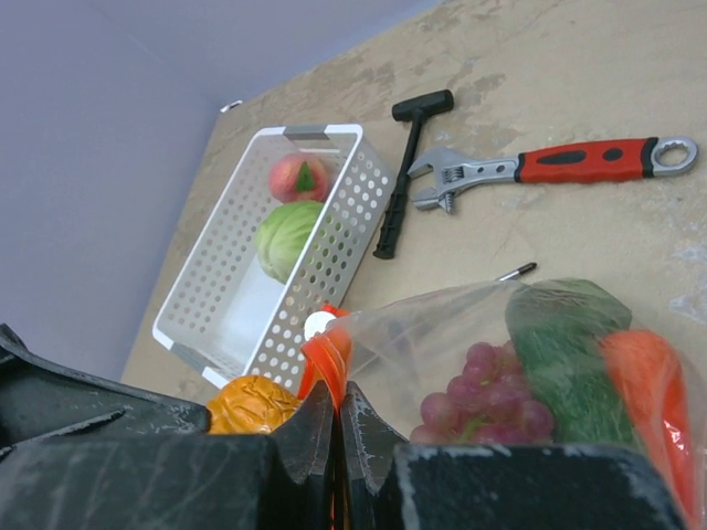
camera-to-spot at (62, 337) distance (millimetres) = 717
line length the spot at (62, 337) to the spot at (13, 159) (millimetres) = 273
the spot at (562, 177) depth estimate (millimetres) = 408
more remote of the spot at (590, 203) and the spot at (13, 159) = spot at (13, 159)
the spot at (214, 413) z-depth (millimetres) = 209
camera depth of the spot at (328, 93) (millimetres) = 730
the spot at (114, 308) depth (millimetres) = 781
